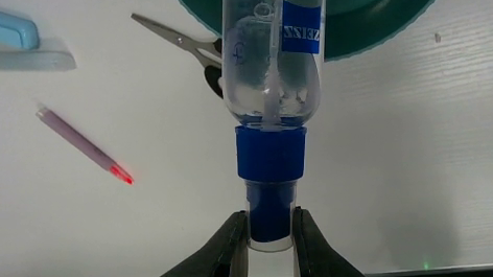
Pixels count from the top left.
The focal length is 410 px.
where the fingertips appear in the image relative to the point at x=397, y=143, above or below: below
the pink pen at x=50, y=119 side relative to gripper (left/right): left
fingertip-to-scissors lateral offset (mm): left: 71
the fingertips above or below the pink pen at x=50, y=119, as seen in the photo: below
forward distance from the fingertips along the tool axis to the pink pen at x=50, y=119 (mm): 194
